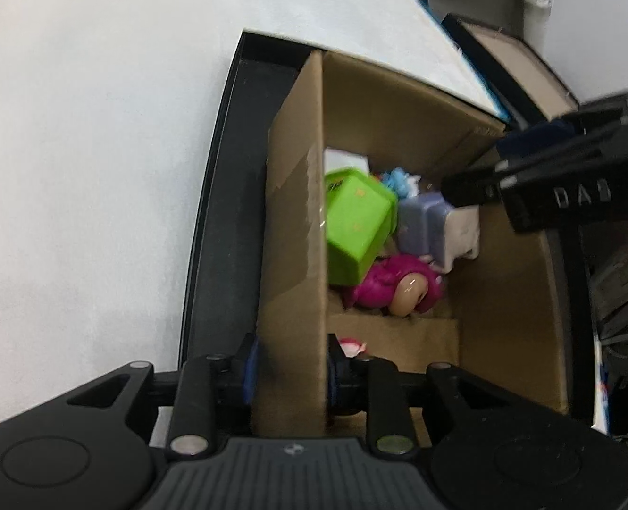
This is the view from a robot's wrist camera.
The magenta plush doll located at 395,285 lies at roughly 21.5 centimeters from the camera.
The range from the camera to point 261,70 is 29.4 centimeters.
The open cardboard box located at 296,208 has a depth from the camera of 14.2 centimeters.
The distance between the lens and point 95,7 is 25.4 centimeters.
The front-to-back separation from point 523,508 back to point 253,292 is 17.7 centimeters.
